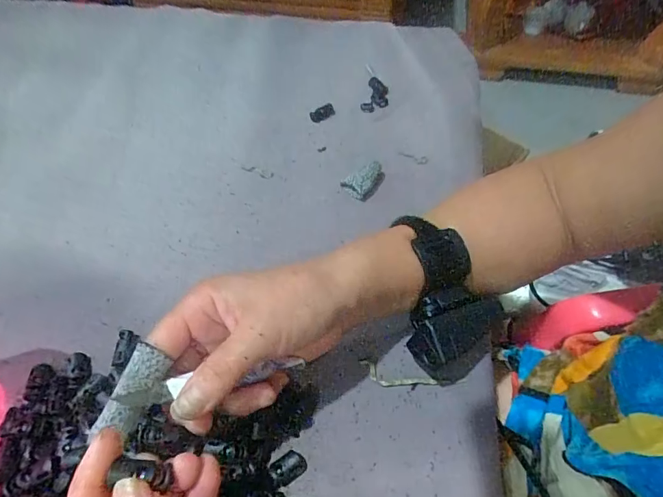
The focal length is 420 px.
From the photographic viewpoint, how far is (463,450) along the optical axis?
275 mm

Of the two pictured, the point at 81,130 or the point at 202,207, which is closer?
the point at 202,207

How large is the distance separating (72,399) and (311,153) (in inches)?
11.78

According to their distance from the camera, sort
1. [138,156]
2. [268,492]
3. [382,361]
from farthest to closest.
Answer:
[138,156]
[382,361]
[268,492]

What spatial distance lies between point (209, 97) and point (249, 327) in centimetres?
36.7

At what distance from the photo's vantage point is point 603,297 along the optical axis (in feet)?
1.229

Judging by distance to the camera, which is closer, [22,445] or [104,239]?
[22,445]

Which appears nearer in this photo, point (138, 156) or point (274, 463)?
point (274, 463)

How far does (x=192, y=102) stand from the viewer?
492 millimetres

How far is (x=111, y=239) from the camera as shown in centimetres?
38.3

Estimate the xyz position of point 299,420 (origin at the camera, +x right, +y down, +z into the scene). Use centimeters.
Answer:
(-2.2, 11.8, 29.0)

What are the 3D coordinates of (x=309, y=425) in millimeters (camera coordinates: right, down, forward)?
(-15, 120, 288)

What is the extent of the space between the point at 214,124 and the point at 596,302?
0.422 meters

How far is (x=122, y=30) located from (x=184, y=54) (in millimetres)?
100

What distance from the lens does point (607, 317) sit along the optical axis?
36.9 centimetres

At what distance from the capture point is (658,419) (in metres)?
0.204

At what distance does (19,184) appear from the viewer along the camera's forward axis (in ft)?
1.387

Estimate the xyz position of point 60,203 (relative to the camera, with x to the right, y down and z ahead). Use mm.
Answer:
(-261, -43, 408)

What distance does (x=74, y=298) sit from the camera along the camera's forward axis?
0.350 m

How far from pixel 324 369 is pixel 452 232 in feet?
0.435

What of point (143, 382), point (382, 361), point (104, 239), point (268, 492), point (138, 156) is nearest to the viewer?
point (143, 382)

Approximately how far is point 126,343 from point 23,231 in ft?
0.579

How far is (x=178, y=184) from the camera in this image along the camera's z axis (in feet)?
1.374
